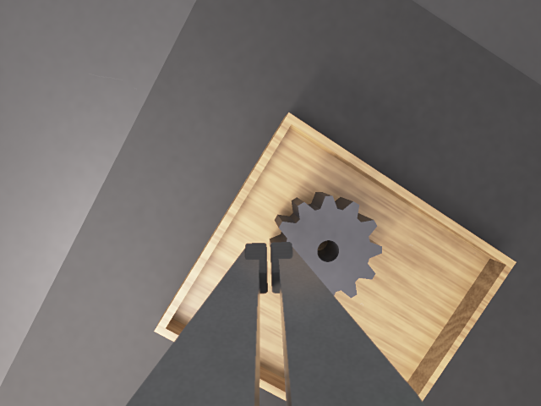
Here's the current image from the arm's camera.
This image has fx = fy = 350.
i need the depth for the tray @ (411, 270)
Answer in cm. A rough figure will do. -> 18 cm.
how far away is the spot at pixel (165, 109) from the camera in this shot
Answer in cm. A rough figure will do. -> 16 cm.
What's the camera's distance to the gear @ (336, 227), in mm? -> 154 mm.
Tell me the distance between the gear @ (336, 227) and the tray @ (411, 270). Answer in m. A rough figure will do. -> 0.06 m.
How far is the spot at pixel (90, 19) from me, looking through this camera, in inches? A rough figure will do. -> 6 in.
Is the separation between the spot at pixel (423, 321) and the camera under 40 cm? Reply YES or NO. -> YES.
